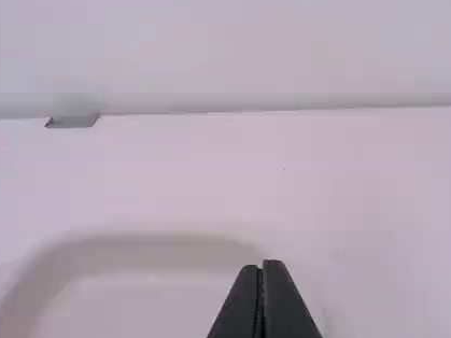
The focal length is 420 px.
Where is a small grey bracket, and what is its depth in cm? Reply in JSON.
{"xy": [81, 121], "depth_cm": 56.4}
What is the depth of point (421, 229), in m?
0.38
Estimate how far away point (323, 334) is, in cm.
29.2
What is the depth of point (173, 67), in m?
0.57
